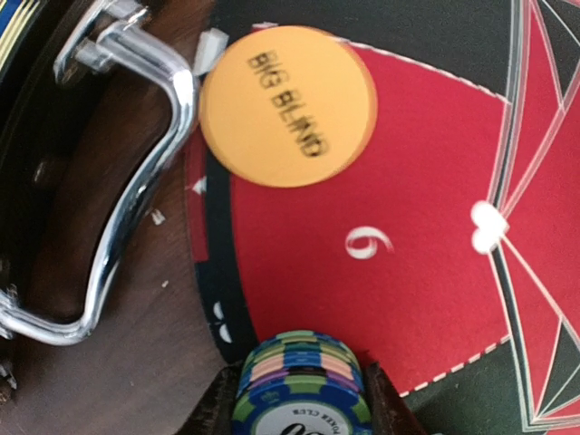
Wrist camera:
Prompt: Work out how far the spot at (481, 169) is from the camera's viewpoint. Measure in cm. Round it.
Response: 9 centimetres, roughly.

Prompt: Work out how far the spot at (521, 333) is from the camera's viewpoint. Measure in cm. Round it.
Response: 9 centimetres, roughly.

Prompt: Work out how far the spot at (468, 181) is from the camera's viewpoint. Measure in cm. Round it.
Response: 9 centimetres, roughly.

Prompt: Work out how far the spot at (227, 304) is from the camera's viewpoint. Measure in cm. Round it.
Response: 9 centimetres, roughly.

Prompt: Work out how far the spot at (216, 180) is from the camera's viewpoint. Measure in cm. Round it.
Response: 8 centimetres, roughly.

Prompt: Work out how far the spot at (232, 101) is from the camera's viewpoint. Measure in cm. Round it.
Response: 8 centimetres, roughly.

